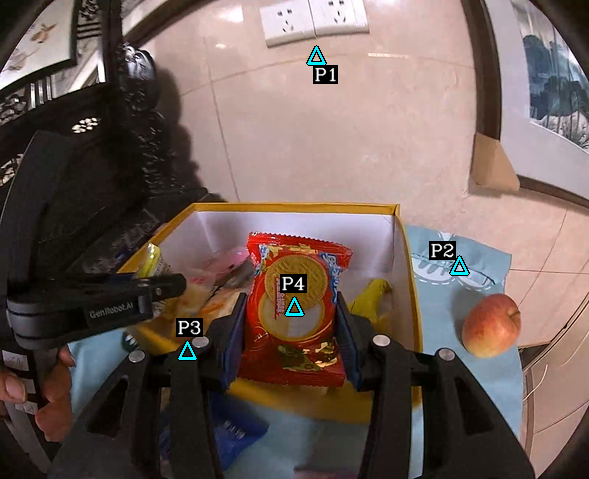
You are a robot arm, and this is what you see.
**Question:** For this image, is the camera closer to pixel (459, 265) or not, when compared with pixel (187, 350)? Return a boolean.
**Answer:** false

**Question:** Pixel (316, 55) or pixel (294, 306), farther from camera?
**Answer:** pixel (316, 55)

